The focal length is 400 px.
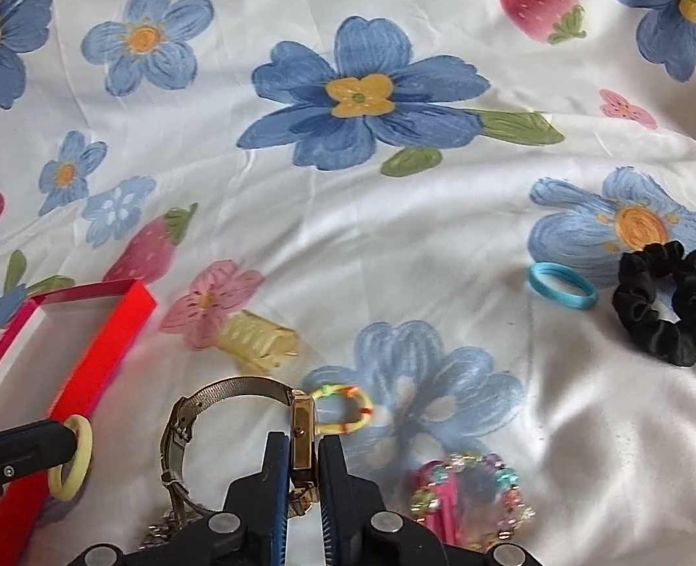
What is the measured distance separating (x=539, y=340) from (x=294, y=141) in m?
0.323

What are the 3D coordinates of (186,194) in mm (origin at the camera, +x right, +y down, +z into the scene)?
(-165, -97, 392)

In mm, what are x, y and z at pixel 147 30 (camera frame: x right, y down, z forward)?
(-243, -345, 406)

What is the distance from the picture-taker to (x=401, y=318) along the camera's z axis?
21.4 centimetres

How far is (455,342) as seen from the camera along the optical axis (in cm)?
19.6

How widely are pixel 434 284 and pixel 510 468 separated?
109 millimetres

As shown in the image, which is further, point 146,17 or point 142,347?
point 146,17

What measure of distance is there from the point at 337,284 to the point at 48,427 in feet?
0.579

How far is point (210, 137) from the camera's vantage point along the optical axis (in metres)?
0.457

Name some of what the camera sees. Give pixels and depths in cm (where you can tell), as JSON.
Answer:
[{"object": "flowered bedsheet", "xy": [356, 232], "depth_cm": 27.0}, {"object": "beaded bracelet", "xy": [474, 494]}, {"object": "blue tie", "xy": [562, 288]}, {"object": "wristwatch", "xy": [226, 402]}, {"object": "black scrunchie", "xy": [664, 304]}]

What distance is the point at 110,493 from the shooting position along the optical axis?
0.557 ft

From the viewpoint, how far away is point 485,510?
5.25 inches

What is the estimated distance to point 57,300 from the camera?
33.4 centimetres

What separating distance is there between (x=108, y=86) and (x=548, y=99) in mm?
542

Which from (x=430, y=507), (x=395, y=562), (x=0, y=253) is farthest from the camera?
(x=0, y=253)

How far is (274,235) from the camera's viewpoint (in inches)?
11.62

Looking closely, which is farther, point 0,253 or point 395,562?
point 0,253

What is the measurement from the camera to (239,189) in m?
0.361
